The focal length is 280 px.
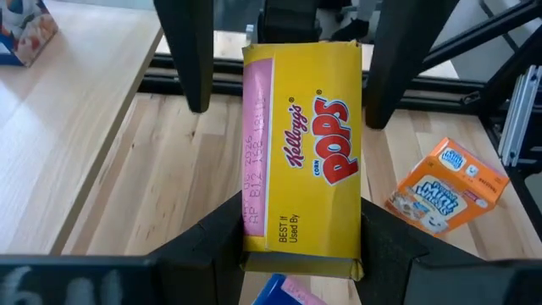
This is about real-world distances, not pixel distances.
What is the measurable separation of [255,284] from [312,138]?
0.941 feet

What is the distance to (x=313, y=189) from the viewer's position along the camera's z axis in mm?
74

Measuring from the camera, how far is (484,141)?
0.466m

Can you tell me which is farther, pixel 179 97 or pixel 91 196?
pixel 179 97

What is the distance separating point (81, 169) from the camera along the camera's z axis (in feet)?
0.725

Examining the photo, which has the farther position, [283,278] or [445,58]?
[445,58]

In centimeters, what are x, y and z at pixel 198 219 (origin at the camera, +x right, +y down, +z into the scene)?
(-9.6, 8.3, 35.5)

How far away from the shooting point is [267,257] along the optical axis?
81mm

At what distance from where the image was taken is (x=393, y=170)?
1.373ft

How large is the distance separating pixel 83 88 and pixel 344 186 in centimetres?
29.5

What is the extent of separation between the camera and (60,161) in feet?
0.734

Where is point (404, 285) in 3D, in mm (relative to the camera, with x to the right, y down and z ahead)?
(29, 29, 61)

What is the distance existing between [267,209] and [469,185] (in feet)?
0.905

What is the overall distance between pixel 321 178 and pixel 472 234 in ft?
1.326

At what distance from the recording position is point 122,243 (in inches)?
13.05

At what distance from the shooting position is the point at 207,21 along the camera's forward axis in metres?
0.095

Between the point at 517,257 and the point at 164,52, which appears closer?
the point at 517,257

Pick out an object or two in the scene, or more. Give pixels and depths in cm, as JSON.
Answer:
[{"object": "shelf", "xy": [77, 111], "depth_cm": 25.4}]
